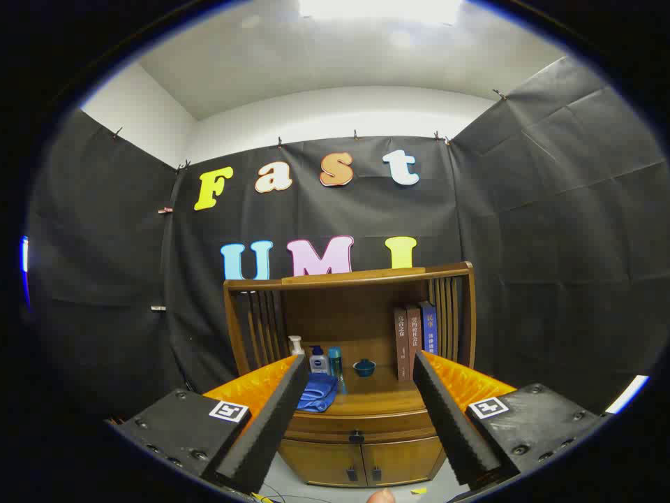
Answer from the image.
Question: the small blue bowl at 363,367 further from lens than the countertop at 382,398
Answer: Yes

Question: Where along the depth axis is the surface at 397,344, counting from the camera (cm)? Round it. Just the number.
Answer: 58

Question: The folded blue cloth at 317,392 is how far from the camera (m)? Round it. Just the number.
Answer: 0.46

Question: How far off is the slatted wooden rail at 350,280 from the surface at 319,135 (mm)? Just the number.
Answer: 1373

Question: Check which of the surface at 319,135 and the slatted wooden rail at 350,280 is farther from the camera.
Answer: surface at 319,135

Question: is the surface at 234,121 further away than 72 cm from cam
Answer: Yes

